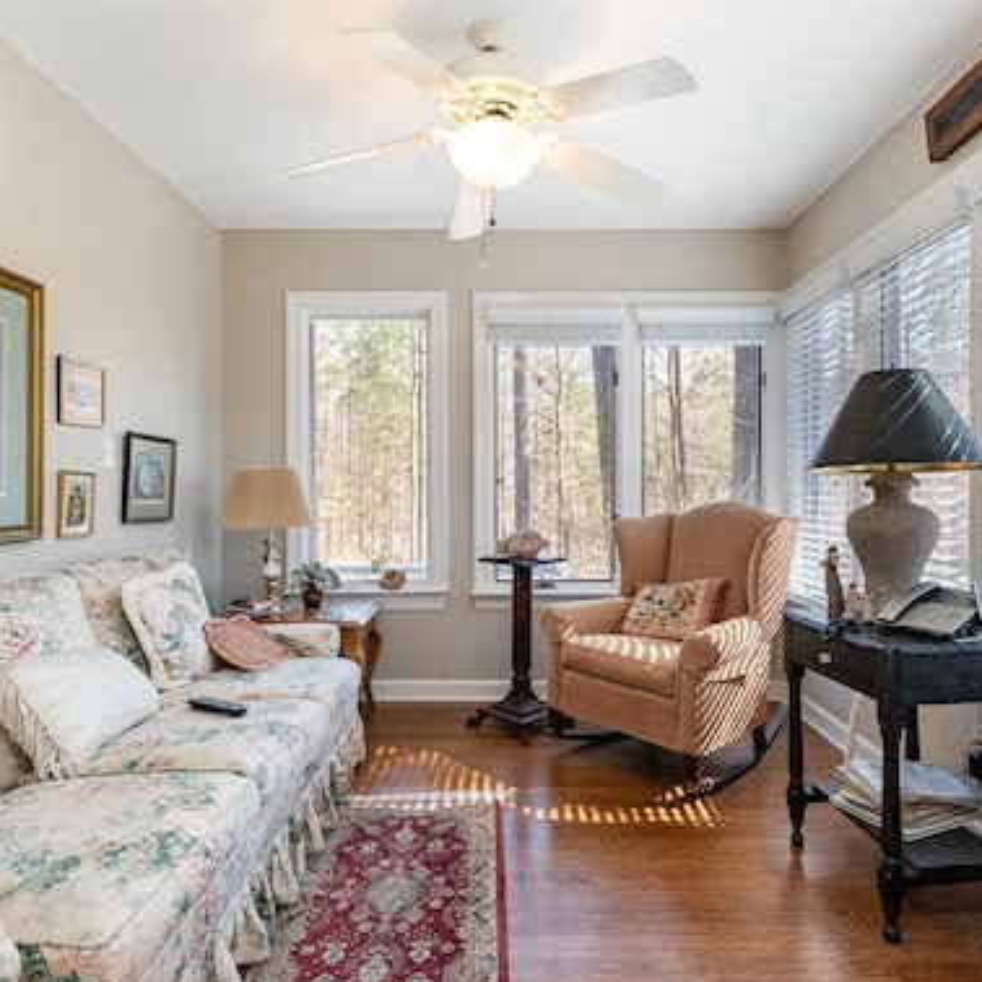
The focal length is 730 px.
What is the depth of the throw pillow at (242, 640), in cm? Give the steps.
Edges: (208, 620), (272, 666)
Real size across the view ≈ 30.4 cm
Size in pixels = sqrt((272 - 208)^2 + (666 - 620)^2) = 79 px
Distance from the camera = focal length * real size / size in pixels = 730 * 30.4 / 79 = 280.9 cm
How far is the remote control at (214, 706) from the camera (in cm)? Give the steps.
Edges: (188, 700), (247, 711)
Real size across the view ≈ 18.6 cm
Size in pixels = sqrt((247 - 188)^2 + (711 - 700)^2) = 60 px
Distance from the camera = focal length * real size / size in pixels = 730 * 18.6 / 60 = 226.3 cm
